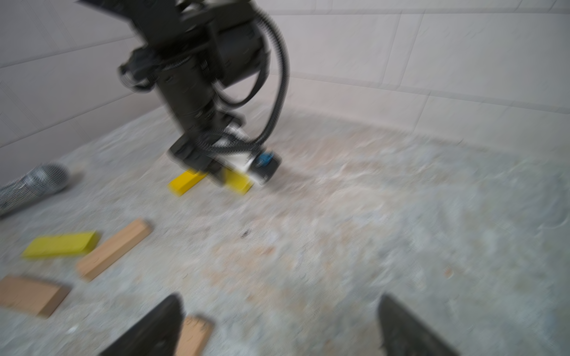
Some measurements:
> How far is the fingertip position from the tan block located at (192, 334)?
I'd put it at 16.6 cm.
